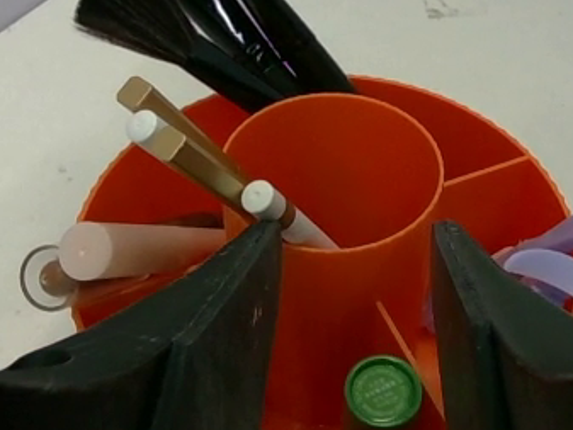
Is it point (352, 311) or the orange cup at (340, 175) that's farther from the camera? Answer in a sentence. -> Of point (352, 311) and the orange cup at (340, 175), the camera is farther from the orange cup at (340, 175).
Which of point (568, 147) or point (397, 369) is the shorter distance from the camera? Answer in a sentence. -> Between point (397, 369) and point (568, 147), the nearer to the camera turns out to be point (397, 369).
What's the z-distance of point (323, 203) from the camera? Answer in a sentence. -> The camera depth at point (323, 203) is 21.6 cm.
